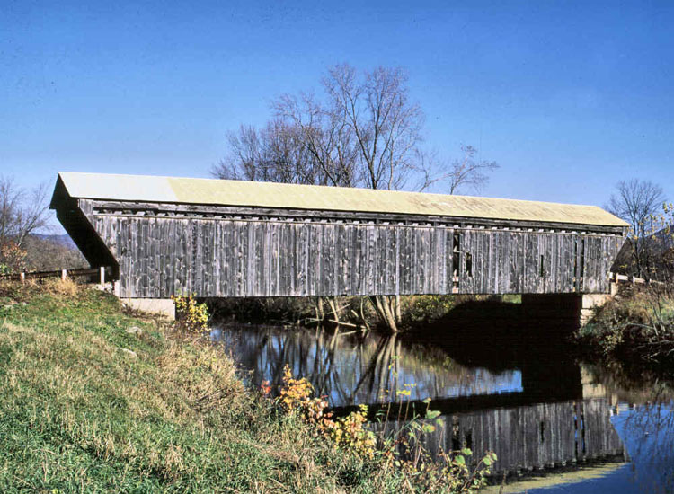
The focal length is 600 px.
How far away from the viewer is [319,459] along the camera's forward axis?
18.9 ft

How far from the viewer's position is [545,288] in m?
18.5

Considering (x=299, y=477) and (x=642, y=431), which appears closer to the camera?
(x=299, y=477)

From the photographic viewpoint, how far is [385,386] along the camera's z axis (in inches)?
550

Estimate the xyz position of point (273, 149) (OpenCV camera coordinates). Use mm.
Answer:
(-3324, -5116, 31594)

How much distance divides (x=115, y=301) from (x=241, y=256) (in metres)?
3.07

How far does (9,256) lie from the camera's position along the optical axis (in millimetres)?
24656

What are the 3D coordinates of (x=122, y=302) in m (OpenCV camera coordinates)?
(-4.59, 1.18, 12.91)

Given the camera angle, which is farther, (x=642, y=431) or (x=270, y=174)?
(x=270, y=174)

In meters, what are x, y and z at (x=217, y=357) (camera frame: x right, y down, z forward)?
(-2.03, 1.87, 10.20)

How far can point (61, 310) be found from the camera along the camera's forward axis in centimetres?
1104

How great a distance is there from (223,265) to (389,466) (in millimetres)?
9031

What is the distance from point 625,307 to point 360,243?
831cm

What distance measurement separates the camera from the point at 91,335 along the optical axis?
8.77 meters

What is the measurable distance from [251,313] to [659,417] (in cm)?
1995

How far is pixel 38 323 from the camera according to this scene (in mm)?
8977

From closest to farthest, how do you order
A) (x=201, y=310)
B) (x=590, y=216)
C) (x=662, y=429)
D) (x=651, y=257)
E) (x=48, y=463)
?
(x=48, y=463) → (x=662, y=429) → (x=201, y=310) → (x=590, y=216) → (x=651, y=257)

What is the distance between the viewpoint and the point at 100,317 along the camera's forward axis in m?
10.8

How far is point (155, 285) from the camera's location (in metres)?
13.4

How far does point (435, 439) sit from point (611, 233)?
42.2 ft

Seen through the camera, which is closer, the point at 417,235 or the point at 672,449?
the point at 672,449

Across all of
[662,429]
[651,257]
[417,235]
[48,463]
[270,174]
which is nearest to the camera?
[48,463]

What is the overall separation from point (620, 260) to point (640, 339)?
17.2 meters
